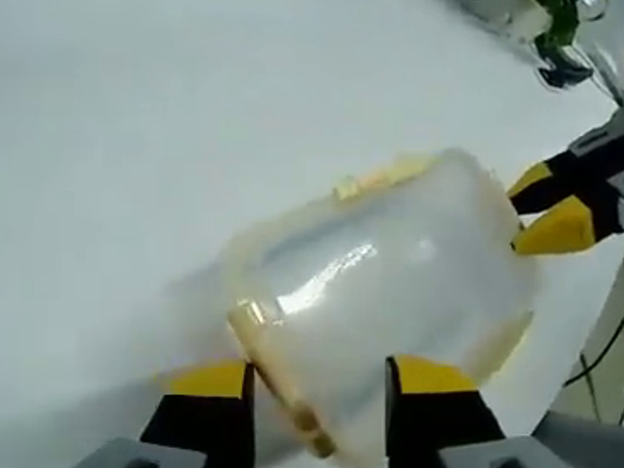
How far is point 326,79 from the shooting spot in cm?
28.1

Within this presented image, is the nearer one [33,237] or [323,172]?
[33,237]

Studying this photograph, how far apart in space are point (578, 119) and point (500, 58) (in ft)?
0.854

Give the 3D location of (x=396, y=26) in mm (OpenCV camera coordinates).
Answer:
(97, -243, 365)

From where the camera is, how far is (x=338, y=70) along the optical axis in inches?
11.46

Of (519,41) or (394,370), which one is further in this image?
(519,41)

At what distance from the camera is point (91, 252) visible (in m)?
0.165

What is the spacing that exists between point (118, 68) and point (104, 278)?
143 mm

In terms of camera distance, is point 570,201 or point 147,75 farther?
point 147,75

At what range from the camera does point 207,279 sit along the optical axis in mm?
188

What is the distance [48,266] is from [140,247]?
0.180ft

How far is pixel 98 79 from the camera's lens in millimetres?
196

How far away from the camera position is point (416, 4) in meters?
0.418

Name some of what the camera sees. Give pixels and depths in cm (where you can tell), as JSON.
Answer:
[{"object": "white table", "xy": [58, 89], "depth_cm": 18.1}, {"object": "yellow latch", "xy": [266, 351]}, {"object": "clear plastic container", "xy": [382, 268]}]

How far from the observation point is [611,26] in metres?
2.593

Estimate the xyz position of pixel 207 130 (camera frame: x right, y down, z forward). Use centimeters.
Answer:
(-6.8, -6.5, 21.9)

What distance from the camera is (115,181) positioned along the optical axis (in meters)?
0.183

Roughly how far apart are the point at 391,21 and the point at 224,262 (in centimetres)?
34.6
